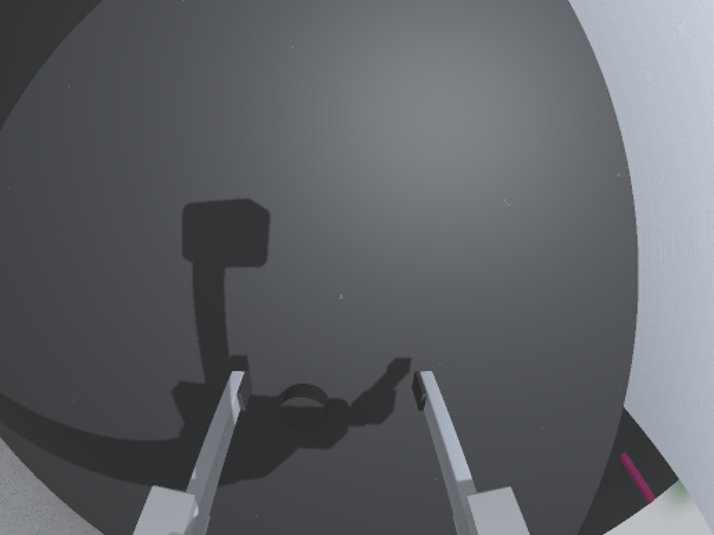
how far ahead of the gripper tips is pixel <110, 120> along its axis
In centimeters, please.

The forward offset of pixel <110, 120> from the gripper's fingertips along the gripper's pointing direction is 3.0 centimeters.

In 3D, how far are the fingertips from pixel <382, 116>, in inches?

Pixel <382, 116> lies roughly 4.9 inches from the fingertips.

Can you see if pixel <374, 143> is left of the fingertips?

No

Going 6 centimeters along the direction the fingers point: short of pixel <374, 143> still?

No

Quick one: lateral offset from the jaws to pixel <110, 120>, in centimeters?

The lateral offset of pixel <110, 120> from the gripper fingertips is 11.8 centimeters to the left.

